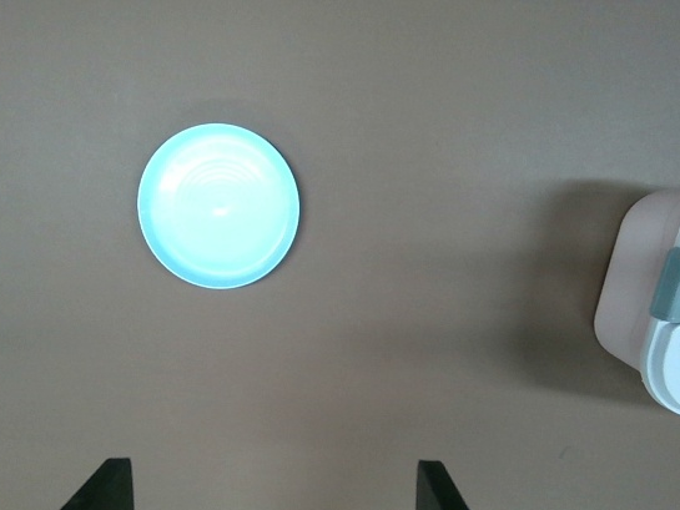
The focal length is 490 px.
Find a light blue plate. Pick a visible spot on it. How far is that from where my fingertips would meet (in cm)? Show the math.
Where the fingertips would meet: at (274, 487), depth ≈ 16.4 cm
Light blue plate: at (218, 206), depth ≈ 55.9 cm
Ahead = object depth - fingertip depth = 55.9 - 16.4 = 39.5 cm
Right of the fingertips ≈ -8.9 cm
Down from the fingertips ≈ -17.6 cm
Straight-line distance = √(ahead² + right² + down²) = √(39.5² + (-8.9)² + (-17.6)²) = 44.1 cm
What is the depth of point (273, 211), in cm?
55.7
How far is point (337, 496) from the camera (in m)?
0.639
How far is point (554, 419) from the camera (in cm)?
60.8
